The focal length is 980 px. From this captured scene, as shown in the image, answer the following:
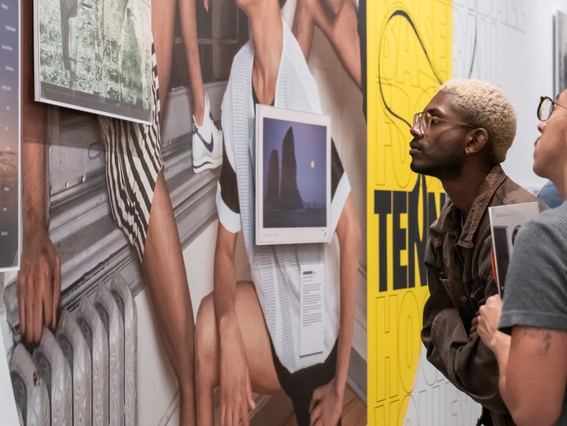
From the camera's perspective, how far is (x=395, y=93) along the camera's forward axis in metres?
4.57

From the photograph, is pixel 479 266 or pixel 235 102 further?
pixel 235 102

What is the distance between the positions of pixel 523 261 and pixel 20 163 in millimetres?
1134

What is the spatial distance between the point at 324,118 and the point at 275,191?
0.52 m

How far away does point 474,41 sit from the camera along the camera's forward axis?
5503 mm

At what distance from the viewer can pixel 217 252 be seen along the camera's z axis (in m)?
3.21

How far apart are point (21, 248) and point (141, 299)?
0.60 meters

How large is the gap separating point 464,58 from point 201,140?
268 centimetres

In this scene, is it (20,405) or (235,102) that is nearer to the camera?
(20,405)

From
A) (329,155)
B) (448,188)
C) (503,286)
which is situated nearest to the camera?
(503,286)

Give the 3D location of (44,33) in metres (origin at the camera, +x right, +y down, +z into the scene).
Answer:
(-0.55, -0.41, 2.22)

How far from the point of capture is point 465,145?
2589mm

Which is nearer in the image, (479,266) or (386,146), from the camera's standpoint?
(479,266)

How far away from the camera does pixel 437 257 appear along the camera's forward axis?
2.54 m

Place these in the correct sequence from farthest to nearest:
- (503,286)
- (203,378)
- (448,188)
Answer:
(203,378), (448,188), (503,286)

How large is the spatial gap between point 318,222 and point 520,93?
2.81 meters

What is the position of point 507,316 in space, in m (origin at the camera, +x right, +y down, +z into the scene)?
(0.37, 0.17, 1.65)

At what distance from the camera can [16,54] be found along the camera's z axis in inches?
83.3

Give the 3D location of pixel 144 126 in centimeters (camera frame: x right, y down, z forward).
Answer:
(-39, -24, 277)

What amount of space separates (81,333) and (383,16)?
249cm

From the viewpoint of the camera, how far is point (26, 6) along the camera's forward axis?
7.23 ft

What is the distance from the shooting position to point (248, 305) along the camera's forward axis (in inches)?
134

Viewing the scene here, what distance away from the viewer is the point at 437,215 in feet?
16.5
